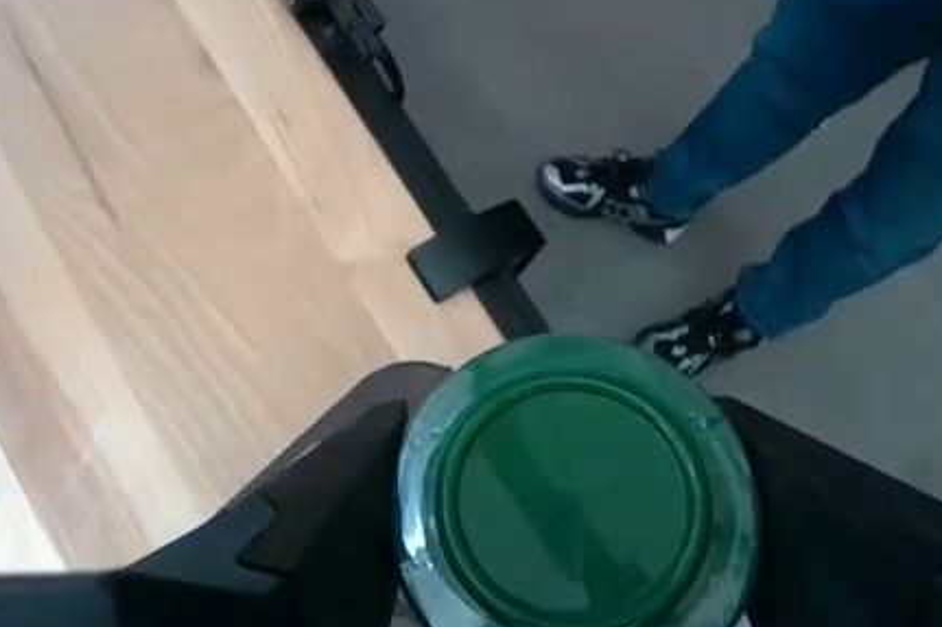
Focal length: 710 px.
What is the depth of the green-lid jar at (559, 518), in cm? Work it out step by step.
Real size ≈ 4.2 cm
Endpoints: (398, 518), (759, 518)
Size in the image = 759 - 398 = 361 px
Distance = focal length * real size / size in the image = 710 * 4.2 / 361 = 8.3 cm
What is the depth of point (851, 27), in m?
0.810
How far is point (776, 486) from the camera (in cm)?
8.0
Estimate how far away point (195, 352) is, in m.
0.275
